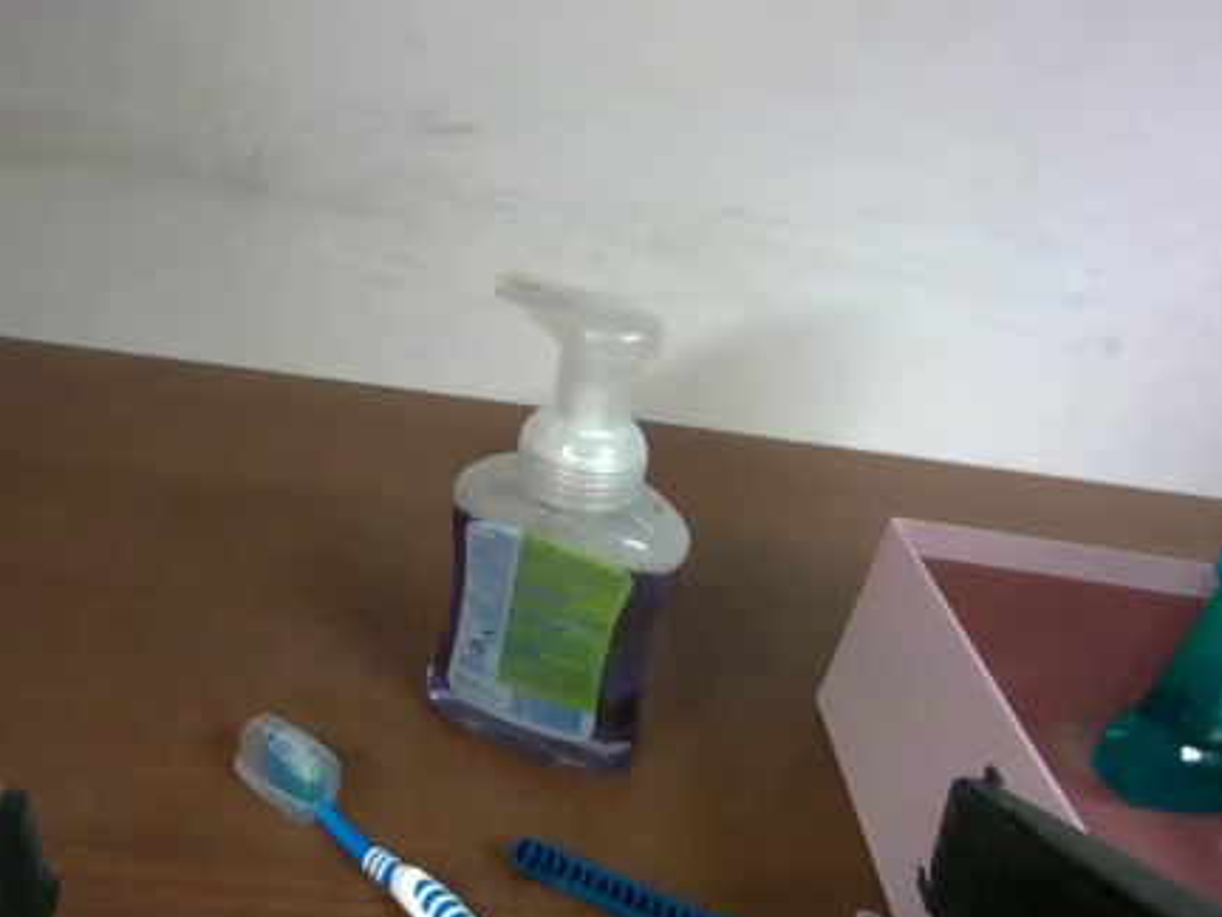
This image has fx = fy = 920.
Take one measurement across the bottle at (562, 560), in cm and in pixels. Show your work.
Real size ≈ 16.2 cm
Endpoints: (522, 747), (617, 304)
Size in pixels = √((617 - 522)² + (747 - 304)²) = 453 px
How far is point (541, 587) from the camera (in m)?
0.301
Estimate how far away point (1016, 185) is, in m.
0.554
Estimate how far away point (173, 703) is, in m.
0.342
